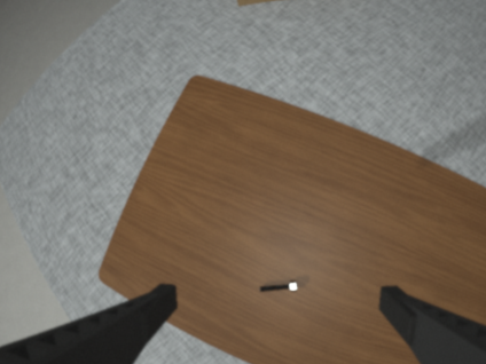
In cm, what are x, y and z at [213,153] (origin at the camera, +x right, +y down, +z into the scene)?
(-2.5, -2.5, 27.4)

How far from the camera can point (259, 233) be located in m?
0.251

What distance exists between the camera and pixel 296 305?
9.13 inches

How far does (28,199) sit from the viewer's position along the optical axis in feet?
1.000

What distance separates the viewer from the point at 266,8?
1.005 feet

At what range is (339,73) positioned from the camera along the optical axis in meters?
0.273

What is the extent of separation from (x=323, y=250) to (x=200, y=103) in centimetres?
17.1

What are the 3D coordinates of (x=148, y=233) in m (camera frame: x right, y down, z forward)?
(-0.084, 0.044, 0.268)

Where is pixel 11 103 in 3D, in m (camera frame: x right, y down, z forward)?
(-1.264, -0.436, 1.379)

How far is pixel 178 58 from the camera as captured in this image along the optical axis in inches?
12.12

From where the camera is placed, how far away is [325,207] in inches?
9.70

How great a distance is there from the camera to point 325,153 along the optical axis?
25.7cm

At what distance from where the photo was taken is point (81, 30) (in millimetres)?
1393
